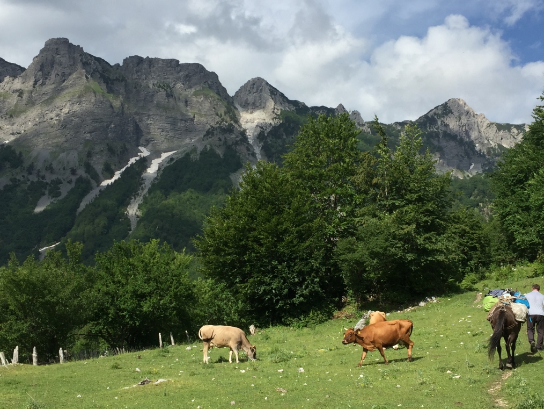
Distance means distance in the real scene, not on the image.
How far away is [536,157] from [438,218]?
12258 millimetres

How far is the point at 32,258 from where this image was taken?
48.1 meters

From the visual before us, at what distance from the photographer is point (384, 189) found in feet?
144

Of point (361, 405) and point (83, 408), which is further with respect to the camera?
point (83, 408)

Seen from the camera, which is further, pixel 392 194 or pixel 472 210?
pixel 472 210

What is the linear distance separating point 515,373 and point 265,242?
88.9 ft

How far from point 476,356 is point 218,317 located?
43156 millimetres

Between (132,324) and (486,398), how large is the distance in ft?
129

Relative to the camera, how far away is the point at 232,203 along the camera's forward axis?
45672 mm

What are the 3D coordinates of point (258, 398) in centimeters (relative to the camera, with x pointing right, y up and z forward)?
(-46, -679, 1637)

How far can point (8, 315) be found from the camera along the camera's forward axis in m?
41.5

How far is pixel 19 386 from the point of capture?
69.2ft

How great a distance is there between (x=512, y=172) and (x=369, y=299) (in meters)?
19.6

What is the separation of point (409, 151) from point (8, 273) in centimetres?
3811

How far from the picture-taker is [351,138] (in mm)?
48535

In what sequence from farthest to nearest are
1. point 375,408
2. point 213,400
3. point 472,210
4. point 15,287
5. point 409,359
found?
point 472,210
point 15,287
point 409,359
point 213,400
point 375,408

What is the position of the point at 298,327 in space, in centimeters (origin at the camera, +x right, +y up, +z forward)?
(225, -1043, 3988)

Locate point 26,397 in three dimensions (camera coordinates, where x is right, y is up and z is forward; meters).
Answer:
(-9.86, -7.76, 18.72)

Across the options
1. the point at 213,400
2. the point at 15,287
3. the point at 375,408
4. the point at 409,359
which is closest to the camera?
the point at 375,408

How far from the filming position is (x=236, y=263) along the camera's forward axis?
4302cm

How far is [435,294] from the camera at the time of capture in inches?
1611

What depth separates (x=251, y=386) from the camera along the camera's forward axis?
18323 mm
